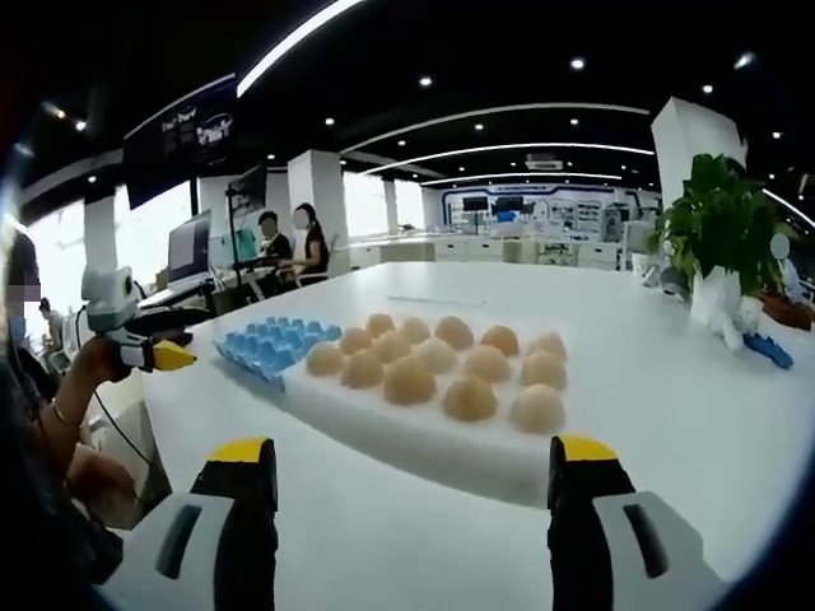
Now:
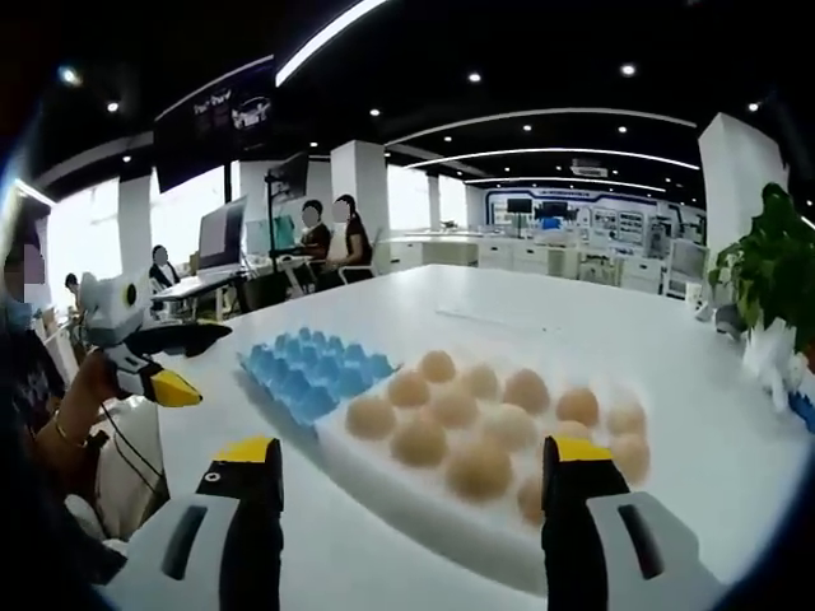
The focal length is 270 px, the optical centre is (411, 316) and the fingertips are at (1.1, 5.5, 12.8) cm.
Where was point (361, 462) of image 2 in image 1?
[317, 393]
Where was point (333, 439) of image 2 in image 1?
[295, 382]
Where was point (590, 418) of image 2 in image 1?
[511, 351]
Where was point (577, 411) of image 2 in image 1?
[501, 347]
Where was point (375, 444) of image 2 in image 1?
[328, 379]
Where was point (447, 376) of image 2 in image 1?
[391, 333]
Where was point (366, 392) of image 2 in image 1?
[322, 349]
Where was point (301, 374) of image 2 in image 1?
[269, 345]
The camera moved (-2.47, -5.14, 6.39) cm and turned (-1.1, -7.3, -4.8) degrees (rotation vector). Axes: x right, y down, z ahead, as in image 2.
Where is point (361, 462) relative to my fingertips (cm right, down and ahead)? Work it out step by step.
Same point in image 1: (317, 393)
Lens distortion: too large to triangulate
Depth ~ 18.5 cm
Right of the camera ~ -4.0 cm
Down from the camera ~ 11.4 cm
Offset = (right, down, depth) - fingertips = (-4.0, 11.4, 18.5) - (1.1, 5.5, 12.8) = (-5.1, 5.9, 5.7) cm
Between the fingers? no
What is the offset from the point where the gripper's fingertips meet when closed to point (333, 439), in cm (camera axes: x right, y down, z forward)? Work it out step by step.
Same point in image 1: (295, 382)
Lens distortion: too large to triangulate
Depth ~ 20.7 cm
Right of the camera ~ -6.8 cm
Down from the camera ~ 10.6 cm
Offset = (right, down, depth) - fingertips = (-6.8, 10.6, 20.7) - (1.1, 5.5, 12.8) = (-7.9, 5.1, 7.9) cm
Between the fingers? no
